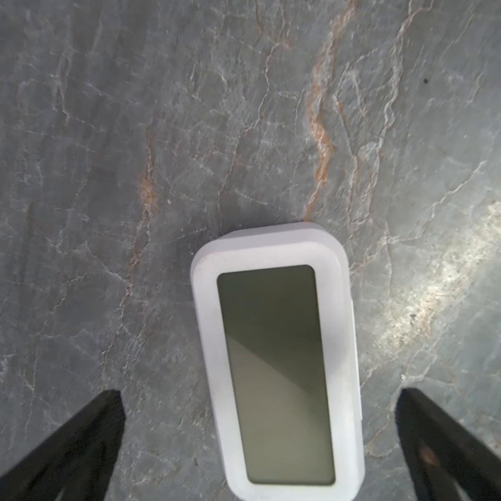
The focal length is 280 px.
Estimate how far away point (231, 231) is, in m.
0.177
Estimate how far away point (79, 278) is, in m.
0.208
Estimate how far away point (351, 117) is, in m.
0.151
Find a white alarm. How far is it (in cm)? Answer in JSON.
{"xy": [271, 277], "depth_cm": 12.1}
